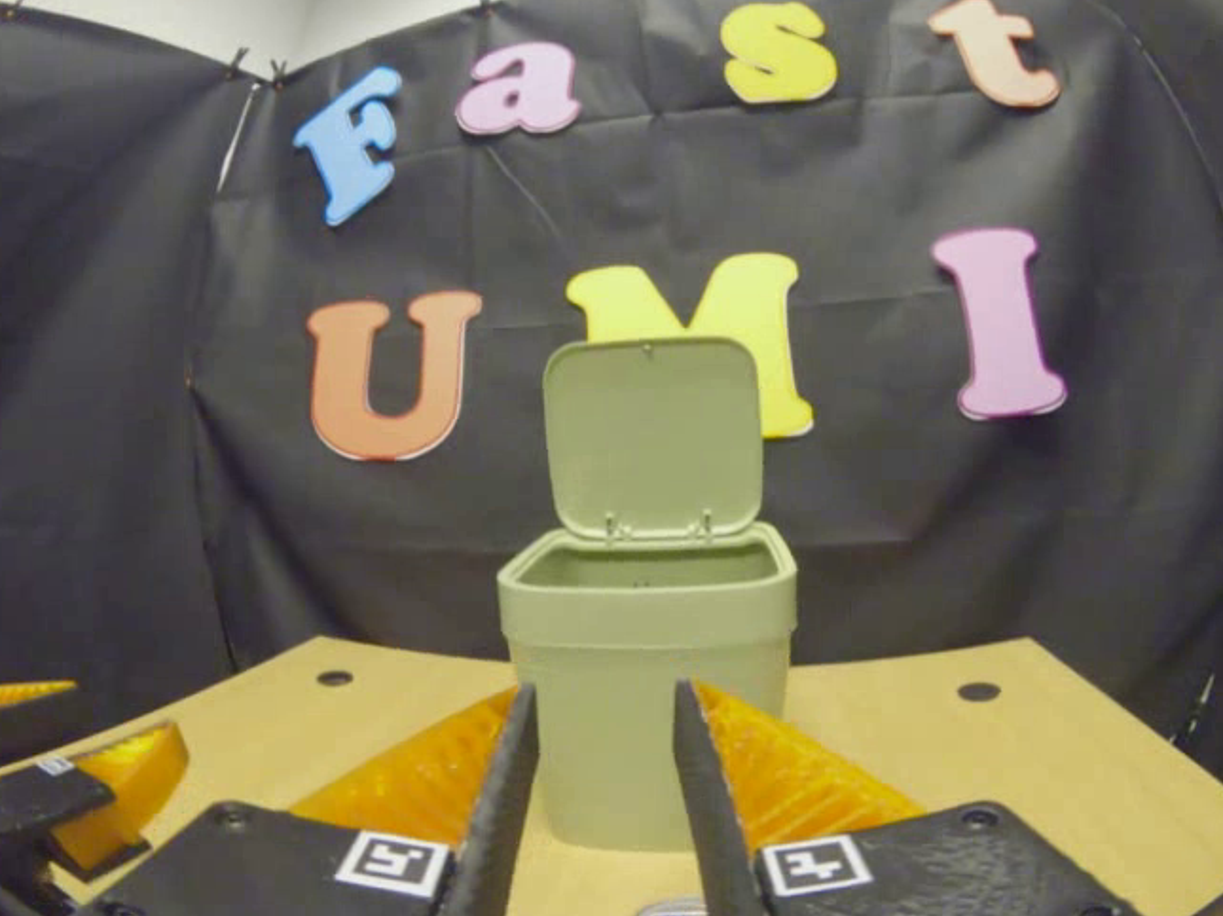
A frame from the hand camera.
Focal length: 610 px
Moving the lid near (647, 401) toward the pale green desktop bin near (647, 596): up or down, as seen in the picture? down
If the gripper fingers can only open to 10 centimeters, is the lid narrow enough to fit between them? no
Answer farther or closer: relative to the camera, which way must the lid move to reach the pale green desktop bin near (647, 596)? closer
